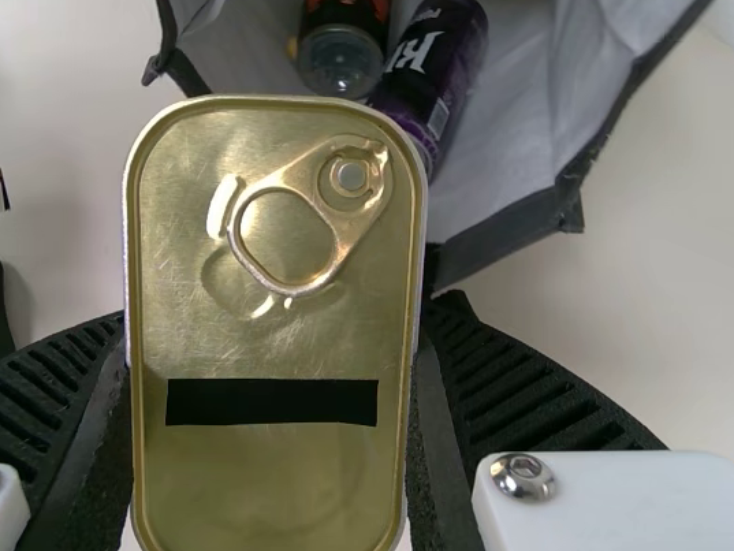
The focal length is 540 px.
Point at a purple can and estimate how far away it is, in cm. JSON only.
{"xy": [421, 90], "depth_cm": 31.7}
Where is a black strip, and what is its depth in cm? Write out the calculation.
Pixel: (215, 402)
Edge pixels: (167, 401), (376, 402)
Span in pixels = sqrt((376 - 167)^2 + (402 - 401)^2) = 209 px
Real span: about 3.9 cm
Distance = focal length * real span / span in pixels = 540 * 3.9 / 209 = 10.1 cm
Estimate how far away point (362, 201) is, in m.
0.098
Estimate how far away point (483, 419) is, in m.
0.082
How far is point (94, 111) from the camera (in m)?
0.386
